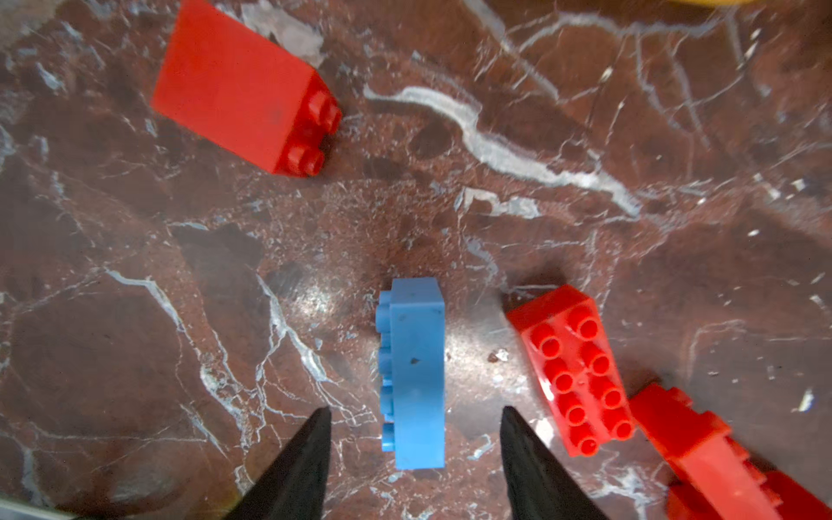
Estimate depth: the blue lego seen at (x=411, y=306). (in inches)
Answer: About 3.9 inches.
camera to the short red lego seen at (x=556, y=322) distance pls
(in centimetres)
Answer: The short red lego seen at (x=556, y=322) sits about 11.7 centimetres away.
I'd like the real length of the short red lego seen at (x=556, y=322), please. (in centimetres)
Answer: Roughly 6.6 centimetres at its longest.
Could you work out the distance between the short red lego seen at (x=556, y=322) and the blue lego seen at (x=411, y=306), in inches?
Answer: The distance is about 2.4 inches.
